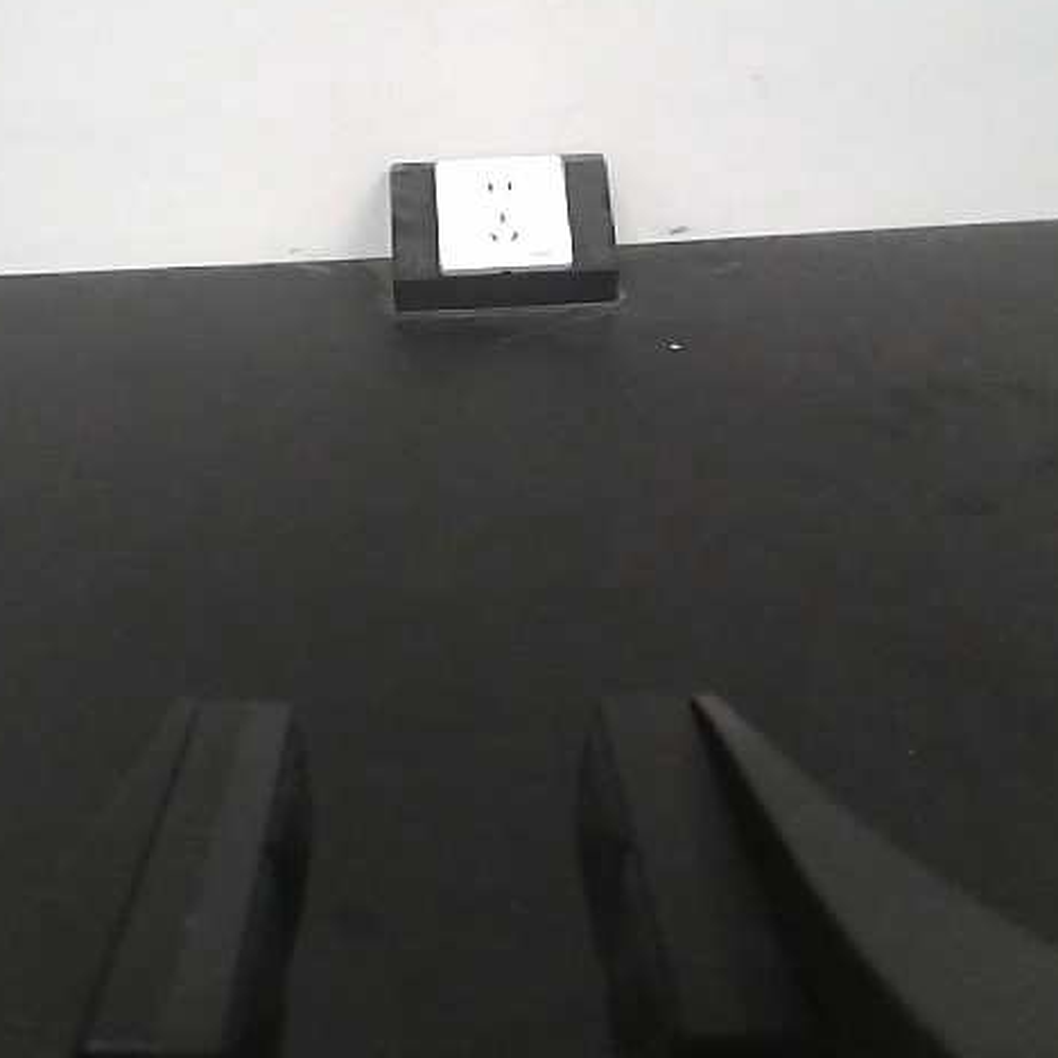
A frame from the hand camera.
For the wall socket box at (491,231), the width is 146 millimeters.
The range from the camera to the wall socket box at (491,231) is 736 millimeters.
